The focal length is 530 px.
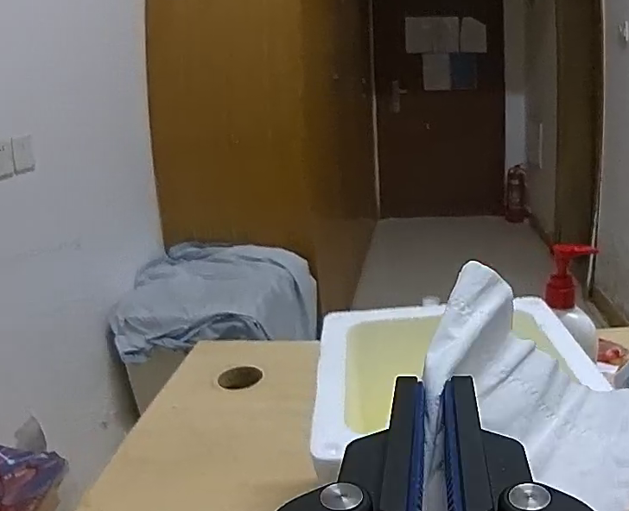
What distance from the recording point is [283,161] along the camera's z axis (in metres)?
1.812

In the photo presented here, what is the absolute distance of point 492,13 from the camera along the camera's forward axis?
3724 mm

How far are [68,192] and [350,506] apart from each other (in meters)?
1.509

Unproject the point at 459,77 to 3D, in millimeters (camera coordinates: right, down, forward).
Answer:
(1104, -1422, 3940)

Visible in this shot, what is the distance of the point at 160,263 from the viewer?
186.4 centimetres

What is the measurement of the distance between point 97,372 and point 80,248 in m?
0.367

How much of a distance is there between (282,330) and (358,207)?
1634 mm

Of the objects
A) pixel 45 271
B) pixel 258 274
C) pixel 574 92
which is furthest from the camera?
pixel 574 92

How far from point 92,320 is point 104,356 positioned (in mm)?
126

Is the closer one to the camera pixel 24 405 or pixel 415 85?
pixel 24 405

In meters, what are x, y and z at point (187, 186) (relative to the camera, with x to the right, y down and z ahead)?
(-0.470, -0.246, 1.908)

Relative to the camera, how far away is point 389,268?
10.563 ft

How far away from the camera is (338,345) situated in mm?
372

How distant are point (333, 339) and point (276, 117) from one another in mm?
1491

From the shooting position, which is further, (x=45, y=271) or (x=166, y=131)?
(x=166, y=131)

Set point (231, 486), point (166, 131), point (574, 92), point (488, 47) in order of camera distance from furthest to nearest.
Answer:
point (488, 47), point (574, 92), point (166, 131), point (231, 486)

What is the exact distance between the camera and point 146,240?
1.858m

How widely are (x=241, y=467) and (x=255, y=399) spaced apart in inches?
5.07

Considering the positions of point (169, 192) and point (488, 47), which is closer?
point (169, 192)

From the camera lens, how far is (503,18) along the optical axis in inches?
146.39

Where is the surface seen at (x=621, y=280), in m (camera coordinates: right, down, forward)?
(1.322, 0.114, 2.036)

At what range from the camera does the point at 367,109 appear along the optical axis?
3.683m

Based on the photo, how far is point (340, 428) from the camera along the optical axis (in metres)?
0.277
